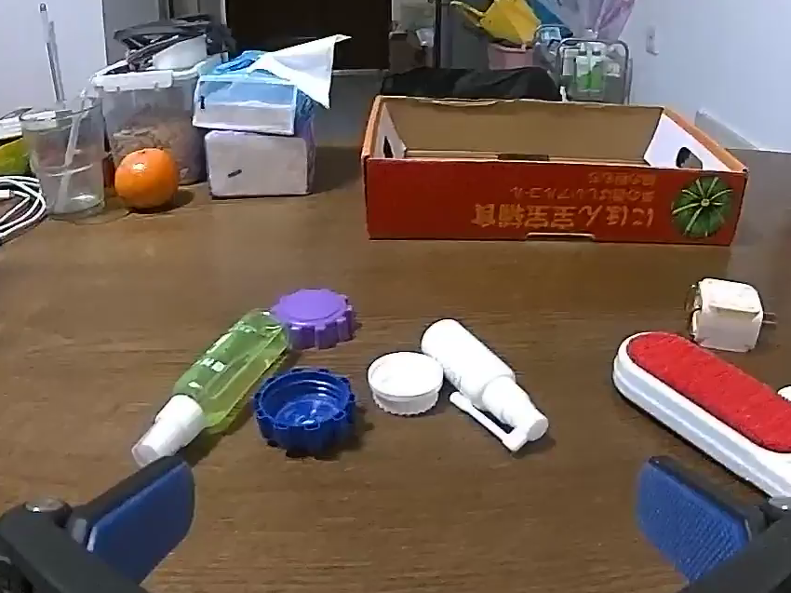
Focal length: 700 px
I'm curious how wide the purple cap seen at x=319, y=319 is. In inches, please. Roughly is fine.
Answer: 2 in.
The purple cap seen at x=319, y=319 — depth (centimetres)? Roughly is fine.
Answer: 44 cm.
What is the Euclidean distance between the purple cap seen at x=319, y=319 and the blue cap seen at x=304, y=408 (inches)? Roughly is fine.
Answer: 3 in.
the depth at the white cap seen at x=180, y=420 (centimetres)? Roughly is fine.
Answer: 34 cm.
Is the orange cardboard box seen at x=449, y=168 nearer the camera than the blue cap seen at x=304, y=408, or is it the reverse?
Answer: The blue cap.
